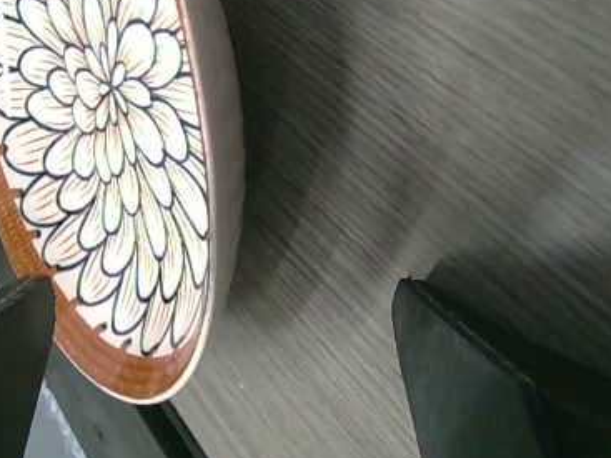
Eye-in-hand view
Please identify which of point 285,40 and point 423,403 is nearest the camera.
Point 423,403.
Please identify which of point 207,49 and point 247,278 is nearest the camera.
Point 207,49.
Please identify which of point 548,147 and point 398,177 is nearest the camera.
Point 548,147.
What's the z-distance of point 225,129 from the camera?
About 13.9 cm.
